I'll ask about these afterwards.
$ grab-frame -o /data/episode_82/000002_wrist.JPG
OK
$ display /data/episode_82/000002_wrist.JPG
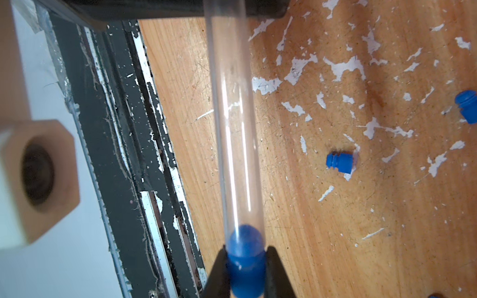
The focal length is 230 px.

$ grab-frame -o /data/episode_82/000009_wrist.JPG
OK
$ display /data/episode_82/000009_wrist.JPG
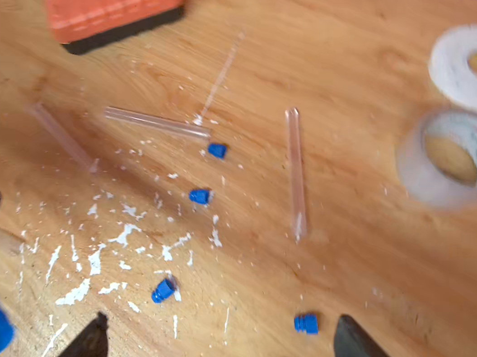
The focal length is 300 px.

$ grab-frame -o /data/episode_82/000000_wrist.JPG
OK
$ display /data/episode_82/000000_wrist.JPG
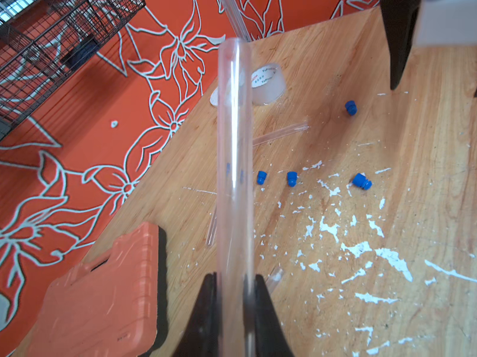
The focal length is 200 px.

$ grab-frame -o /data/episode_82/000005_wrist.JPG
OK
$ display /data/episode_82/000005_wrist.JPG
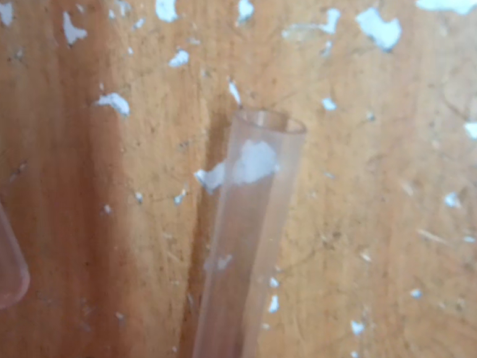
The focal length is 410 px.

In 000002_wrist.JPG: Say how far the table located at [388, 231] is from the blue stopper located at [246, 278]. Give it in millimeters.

178mm

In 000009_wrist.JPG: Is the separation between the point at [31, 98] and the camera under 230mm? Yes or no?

No

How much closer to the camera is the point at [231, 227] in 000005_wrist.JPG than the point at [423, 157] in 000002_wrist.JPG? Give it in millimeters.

79mm

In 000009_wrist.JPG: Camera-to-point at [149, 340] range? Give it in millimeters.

302mm

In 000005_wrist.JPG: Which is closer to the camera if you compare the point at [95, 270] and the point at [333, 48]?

The point at [333, 48]

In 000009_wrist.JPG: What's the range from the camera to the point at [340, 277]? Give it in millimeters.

318mm

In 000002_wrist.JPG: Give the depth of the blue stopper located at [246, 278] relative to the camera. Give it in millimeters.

84mm

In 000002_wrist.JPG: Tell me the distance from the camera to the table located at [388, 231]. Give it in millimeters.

202mm

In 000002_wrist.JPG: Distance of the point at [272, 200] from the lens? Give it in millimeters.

232mm

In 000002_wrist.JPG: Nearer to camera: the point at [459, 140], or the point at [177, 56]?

The point at [459, 140]

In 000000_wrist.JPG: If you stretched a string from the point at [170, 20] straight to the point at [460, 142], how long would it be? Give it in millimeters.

724mm

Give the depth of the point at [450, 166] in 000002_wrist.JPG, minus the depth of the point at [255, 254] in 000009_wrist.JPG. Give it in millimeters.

-151mm

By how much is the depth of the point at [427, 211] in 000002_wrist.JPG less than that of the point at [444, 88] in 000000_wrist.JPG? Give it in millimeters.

101mm

